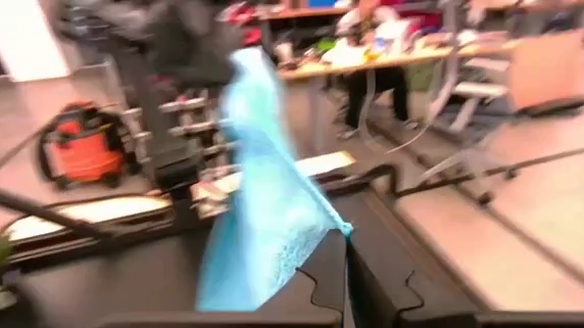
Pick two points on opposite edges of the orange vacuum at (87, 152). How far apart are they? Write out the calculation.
True size ~ 59.3 cm
Edges: (86, 101), (89, 181)
Apparent size = sqrt((89 - 86)**2 + (181 - 101)**2) = 80 px
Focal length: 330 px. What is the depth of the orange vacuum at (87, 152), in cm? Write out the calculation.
Distance = focal length * true size / apparent size = 330 * 59.3 / 80 = 244.6 cm
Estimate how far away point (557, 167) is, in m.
2.348
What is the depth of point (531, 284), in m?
1.469
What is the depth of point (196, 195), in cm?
61.6
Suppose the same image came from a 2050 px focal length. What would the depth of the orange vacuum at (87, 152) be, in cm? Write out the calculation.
Distance = focal length * true size / apparent size = 2050 * 59.3 / 80 = 1519.6 cm
